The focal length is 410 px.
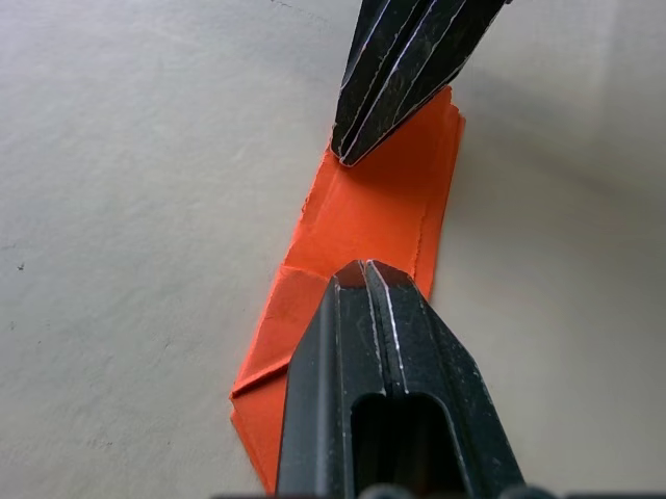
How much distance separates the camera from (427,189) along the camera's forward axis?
0.408 ft

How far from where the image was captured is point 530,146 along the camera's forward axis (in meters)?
0.137

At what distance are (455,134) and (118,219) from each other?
105 mm

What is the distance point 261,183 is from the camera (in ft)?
0.388

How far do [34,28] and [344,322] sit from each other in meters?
0.150

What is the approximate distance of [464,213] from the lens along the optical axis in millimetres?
122

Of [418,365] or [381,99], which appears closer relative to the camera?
[418,365]

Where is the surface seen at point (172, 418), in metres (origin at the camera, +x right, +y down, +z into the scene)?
(-0.035, 0.037, 0.088)

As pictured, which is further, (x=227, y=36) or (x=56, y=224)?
(x=227, y=36)

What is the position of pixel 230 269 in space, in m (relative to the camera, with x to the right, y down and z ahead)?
(-0.026, 0.006, 0.105)

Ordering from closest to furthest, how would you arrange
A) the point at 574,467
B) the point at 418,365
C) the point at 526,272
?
the point at 418,365, the point at 574,467, the point at 526,272

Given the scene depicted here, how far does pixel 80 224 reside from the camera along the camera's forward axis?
0.348 feet

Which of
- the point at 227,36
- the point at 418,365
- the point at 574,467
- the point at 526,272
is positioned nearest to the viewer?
the point at 418,365

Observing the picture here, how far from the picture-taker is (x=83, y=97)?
0.125 metres

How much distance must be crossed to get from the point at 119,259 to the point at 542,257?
116 mm

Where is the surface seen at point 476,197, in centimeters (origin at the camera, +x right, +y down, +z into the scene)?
(4.3, -1.5, 12.5)

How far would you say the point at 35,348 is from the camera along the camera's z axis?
91 mm

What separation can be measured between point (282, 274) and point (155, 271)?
32 mm

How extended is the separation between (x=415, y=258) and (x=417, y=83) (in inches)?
1.81

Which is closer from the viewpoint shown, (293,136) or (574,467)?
(574,467)

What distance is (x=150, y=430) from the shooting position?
0.284 feet

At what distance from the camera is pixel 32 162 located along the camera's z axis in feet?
0.370

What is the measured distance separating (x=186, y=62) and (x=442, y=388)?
5.12 inches
